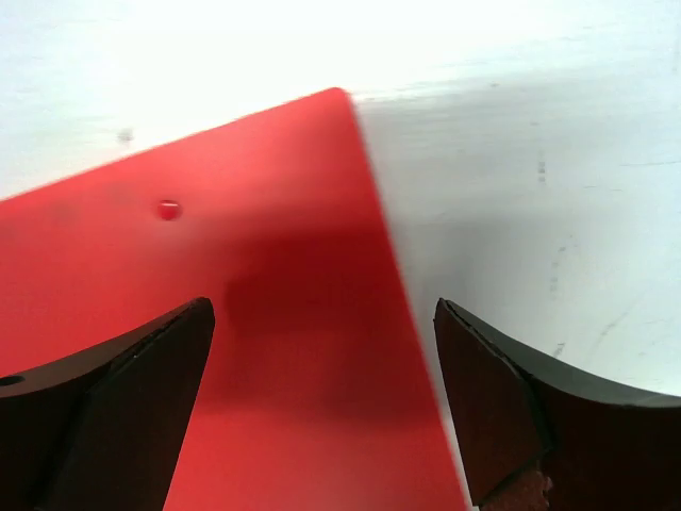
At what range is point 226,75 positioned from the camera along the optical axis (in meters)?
0.143

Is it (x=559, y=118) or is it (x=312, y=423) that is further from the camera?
(x=312, y=423)

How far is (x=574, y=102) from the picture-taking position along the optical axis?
145mm

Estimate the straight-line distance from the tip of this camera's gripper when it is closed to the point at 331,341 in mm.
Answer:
26

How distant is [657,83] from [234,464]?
22.3 cm

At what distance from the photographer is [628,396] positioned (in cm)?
6.6

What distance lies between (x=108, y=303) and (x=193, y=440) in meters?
0.068

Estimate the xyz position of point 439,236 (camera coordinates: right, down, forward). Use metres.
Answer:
(0.038, -0.010, 0.161)

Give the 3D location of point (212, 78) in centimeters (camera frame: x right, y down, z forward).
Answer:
(-4.5, -6.4, 14.3)

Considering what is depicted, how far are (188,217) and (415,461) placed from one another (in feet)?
0.479

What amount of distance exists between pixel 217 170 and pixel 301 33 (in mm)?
55

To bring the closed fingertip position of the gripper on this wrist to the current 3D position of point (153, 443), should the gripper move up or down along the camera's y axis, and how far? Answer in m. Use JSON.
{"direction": "down", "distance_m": 0.029}

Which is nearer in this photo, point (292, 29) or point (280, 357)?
point (292, 29)

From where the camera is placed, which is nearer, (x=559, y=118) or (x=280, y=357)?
(x=559, y=118)

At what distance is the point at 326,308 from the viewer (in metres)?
0.165

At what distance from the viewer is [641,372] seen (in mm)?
179

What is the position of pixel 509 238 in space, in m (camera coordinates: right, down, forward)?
(0.065, -0.009, 0.161)

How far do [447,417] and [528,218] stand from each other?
0.093 m

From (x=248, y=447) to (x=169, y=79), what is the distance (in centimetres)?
15.1

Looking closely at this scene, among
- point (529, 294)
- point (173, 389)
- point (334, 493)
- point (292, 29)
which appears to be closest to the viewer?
point (173, 389)

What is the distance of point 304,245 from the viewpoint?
0.156 metres

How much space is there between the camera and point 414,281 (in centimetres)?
16.7

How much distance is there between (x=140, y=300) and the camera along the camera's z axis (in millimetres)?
163

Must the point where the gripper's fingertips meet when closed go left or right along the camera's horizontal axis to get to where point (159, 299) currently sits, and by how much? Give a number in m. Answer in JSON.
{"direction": "left", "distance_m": 0.065}

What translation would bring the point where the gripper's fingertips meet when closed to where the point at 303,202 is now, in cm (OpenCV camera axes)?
(-0.7, -3.8, 0.4)

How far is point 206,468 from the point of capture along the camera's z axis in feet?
0.605

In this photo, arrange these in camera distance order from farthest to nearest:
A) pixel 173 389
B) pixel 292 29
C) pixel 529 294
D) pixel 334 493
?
pixel 334 493 → pixel 529 294 → pixel 292 29 → pixel 173 389
